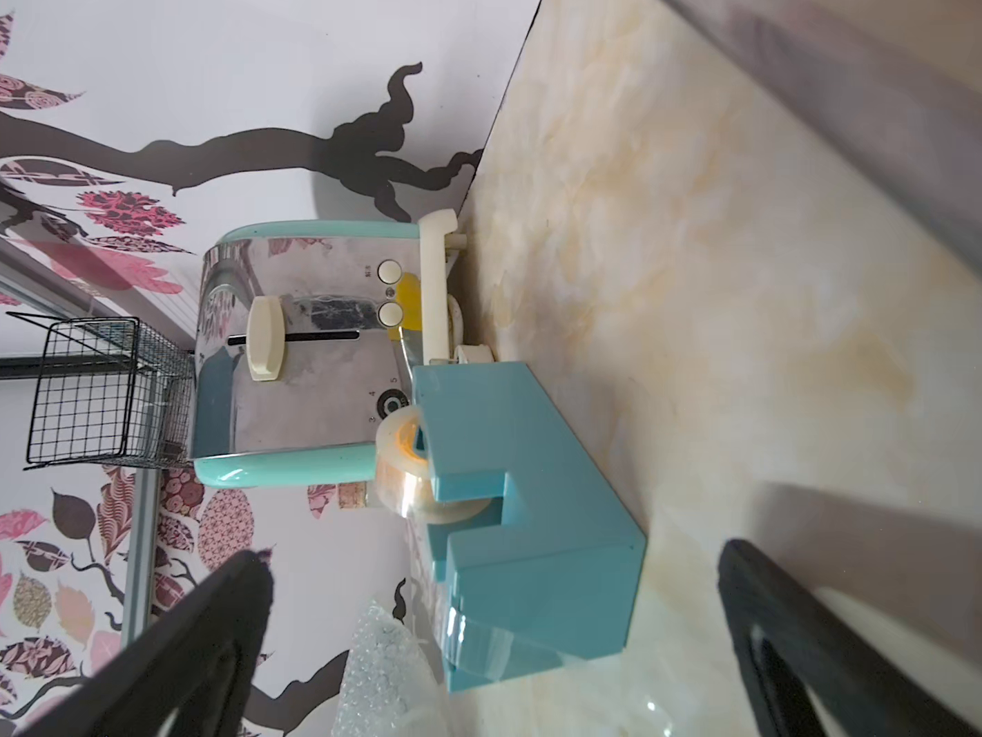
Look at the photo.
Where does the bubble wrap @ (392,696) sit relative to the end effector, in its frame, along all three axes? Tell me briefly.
3 in to the left, 13 in down and 6 in forward in the gripper frame.
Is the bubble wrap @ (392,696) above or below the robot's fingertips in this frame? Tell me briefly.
The bubble wrap @ (392,696) appears below the robot's fingertips in the frame.
